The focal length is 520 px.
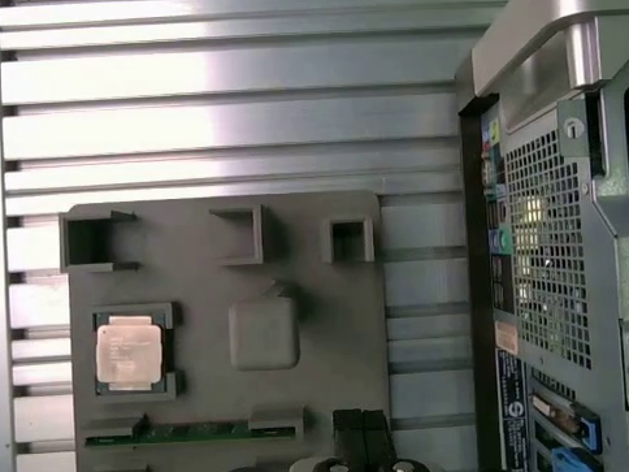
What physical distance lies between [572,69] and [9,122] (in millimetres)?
364

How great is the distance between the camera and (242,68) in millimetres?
370

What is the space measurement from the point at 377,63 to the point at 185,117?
0.471 ft

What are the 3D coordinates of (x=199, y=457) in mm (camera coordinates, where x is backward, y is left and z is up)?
(-359, 79, -153)

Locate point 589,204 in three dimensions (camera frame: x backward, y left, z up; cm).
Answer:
(-21.3, -11.6, 1.3)

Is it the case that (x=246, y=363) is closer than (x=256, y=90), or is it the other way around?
(x=246, y=363)

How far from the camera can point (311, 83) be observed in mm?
369

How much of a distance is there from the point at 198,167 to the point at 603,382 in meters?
0.281

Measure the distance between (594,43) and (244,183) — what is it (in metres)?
0.237

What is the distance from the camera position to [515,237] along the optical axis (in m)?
0.302

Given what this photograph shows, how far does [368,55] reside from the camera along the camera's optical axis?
1.210ft

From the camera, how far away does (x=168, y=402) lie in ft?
1.182

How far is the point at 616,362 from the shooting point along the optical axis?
201 mm

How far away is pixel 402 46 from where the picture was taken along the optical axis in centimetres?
36.9

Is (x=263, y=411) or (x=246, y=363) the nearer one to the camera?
(x=246, y=363)

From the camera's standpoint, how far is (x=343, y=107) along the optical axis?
1.210 ft

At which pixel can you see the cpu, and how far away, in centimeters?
(130, 349), 34.6 centimeters

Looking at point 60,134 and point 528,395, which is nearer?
point 528,395
